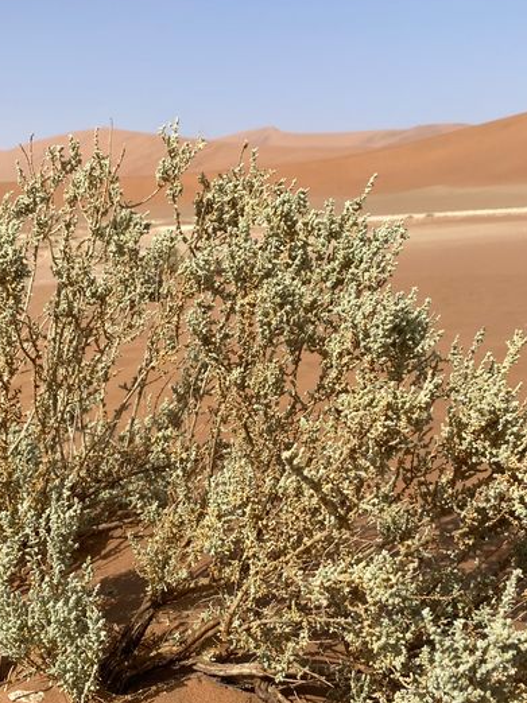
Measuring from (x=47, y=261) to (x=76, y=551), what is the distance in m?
15.2

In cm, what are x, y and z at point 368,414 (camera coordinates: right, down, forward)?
(27, 16, 209)

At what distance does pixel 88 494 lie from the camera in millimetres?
3240

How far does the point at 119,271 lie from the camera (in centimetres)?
294

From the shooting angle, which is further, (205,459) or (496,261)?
(496,261)

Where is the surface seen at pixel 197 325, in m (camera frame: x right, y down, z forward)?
(-0.19, -0.07, 2.29)

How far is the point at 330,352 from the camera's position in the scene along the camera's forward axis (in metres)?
2.24

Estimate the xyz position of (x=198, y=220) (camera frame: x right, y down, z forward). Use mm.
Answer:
(-229, -457, 2909)

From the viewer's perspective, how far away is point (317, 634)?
2.56 meters

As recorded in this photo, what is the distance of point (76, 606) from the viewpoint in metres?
2.18

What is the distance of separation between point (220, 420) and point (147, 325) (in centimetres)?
84

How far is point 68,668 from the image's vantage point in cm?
211

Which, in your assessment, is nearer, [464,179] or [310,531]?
[310,531]

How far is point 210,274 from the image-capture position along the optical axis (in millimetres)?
2477

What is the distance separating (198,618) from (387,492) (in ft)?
2.31

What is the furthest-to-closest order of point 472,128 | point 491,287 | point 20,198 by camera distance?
point 472,128 > point 491,287 > point 20,198

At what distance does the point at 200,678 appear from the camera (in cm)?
245

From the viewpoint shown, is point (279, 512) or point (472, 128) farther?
point (472, 128)

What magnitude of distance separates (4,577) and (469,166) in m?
57.9

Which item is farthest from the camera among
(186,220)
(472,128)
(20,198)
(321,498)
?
(472,128)

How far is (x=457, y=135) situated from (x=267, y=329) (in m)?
70.6

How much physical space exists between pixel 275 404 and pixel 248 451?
18 cm

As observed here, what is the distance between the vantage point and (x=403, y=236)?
2.38 metres
